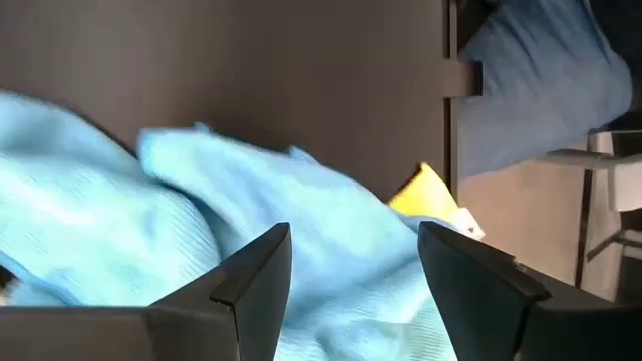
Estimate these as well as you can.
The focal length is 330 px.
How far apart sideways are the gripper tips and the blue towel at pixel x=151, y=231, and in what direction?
The sideways correction needed to align the end effector with the blue towel at pixel x=151, y=231 is 80 mm left.
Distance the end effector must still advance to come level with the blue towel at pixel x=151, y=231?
The blue towel at pixel x=151, y=231 lies ahead of the gripper tips, along the gripper axis, by 20 mm.
